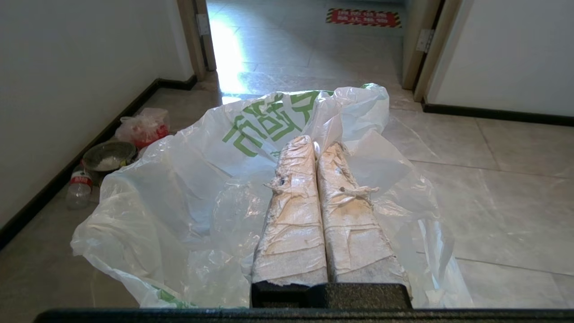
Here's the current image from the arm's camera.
Question: Please report the distance between the lens and the spot at 531,195.
(a) 3 feet
(b) 2 feet
Answer: a

Question: Depth to the spot at 254,78, please.
(a) 5 feet
(b) 9 feet
Answer: a

Question: How much distance separates the camera from the spot at 355,48?
(a) 16 feet
(b) 10 feet
(c) 6 feet
(d) 25 feet
Answer: c

Question: Ranking the spot at 300,24 and the spot at 105,58 by distance from the camera, which comes out farther?
(a) the spot at 300,24
(b) the spot at 105,58
Answer: a

Question: Can you estimate how far the spot at 105,58 is from the spot at 300,24?
(a) 3 feet
(b) 5 feet
Answer: b

Question: What's the depth to the spot at 112,137?
(a) 3 feet
(b) 1 foot
(c) 2 feet
(d) 4 feet
Answer: d

Question: If I'm looking through this camera, how far away is the spot at 426,111?
(a) 7 feet
(b) 3 feet
(c) 5 feet
Answer: c

